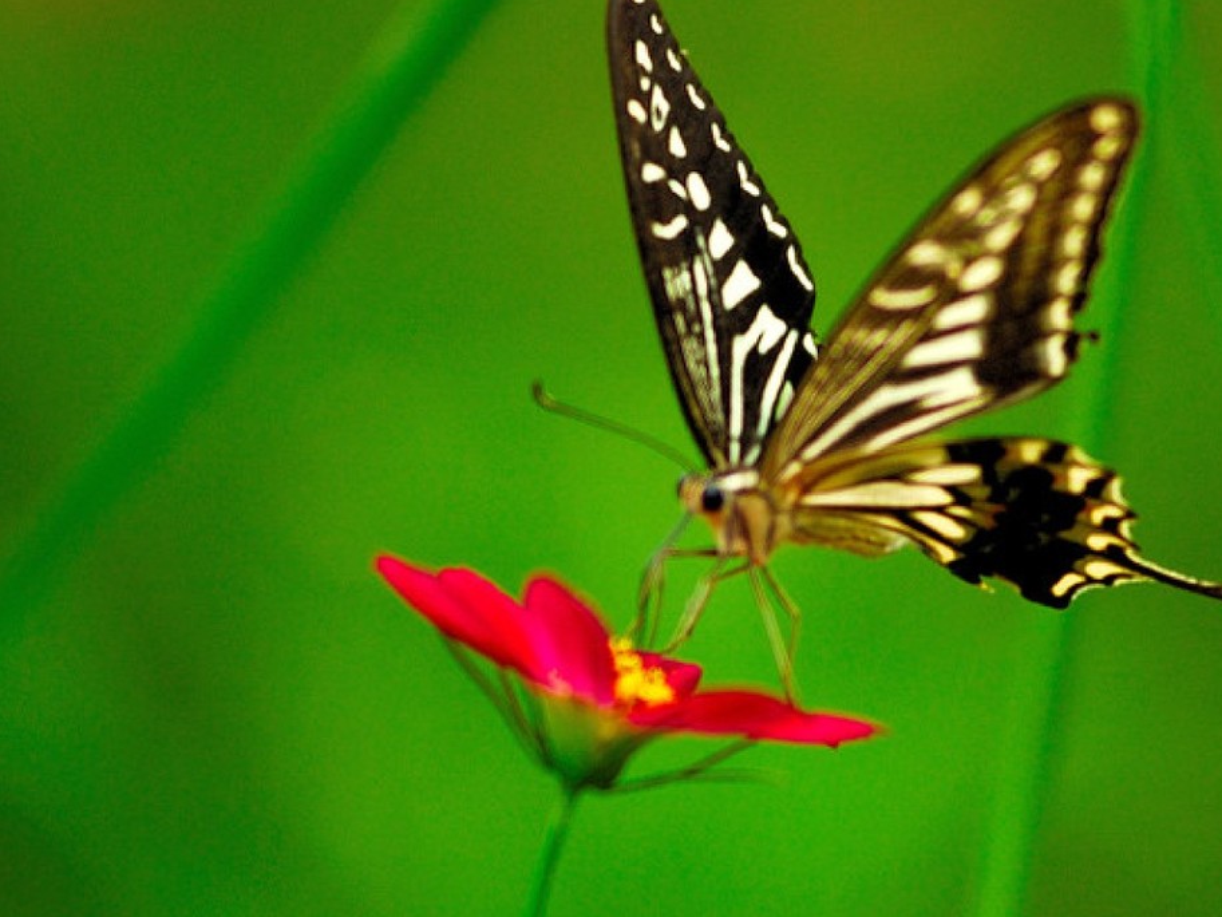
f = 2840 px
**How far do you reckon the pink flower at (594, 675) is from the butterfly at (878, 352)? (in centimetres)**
about 4.0 centimetres

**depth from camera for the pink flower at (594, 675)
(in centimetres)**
about 25.2 centimetres

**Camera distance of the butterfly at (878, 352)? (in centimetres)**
about 26.2 centimetres

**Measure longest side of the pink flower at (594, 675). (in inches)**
about 1.8 inches

